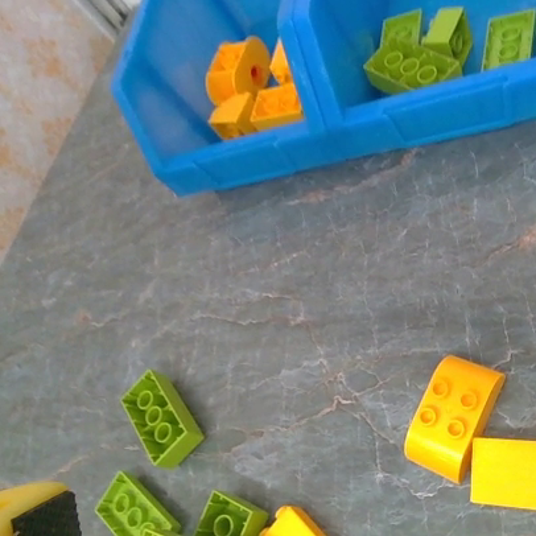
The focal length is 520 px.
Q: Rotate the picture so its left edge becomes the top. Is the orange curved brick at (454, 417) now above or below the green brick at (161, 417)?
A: below
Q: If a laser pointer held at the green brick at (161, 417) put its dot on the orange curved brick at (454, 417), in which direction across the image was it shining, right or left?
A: right
